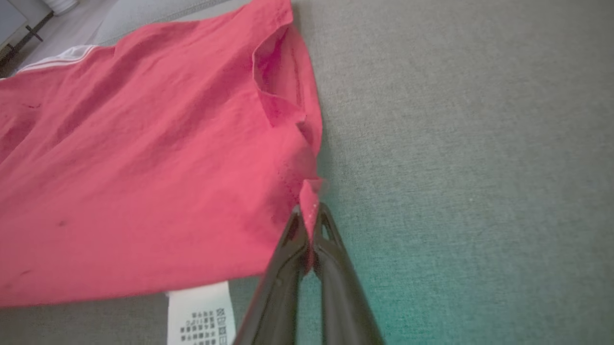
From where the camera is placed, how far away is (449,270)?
117 mm

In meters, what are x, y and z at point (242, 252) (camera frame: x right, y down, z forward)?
(-0.034, 0.032, 0.125)

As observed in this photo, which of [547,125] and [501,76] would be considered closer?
[547,125]

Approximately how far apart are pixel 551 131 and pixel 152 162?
0.259m

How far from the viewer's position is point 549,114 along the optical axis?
139mm

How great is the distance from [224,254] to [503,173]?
0.534 ft

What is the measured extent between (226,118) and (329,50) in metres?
0.107

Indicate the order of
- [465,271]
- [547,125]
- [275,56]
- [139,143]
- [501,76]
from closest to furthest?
[465,271], [547,125], [501,76], [139,143], [275,56]

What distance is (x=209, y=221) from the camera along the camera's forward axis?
14.1 cm

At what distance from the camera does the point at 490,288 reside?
11.0 cm

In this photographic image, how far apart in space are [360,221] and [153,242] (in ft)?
0.406

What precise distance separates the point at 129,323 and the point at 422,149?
0.206 meters

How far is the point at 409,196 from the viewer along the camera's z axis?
136 mm

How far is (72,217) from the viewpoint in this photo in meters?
0.157

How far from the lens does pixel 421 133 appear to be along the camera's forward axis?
0.496 ft

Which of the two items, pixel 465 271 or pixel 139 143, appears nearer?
pixel 465 271

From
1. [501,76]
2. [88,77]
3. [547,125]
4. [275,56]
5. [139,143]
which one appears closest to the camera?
[547,125]

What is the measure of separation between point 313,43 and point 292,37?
0.019 metres

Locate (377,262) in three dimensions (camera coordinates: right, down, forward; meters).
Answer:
(0.037, 0.038, 0.125)

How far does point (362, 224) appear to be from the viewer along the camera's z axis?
0.134m

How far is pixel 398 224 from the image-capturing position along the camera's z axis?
13.1 cm

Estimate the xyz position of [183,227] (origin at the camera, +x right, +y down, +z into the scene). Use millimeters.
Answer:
(-75, 22, 142)
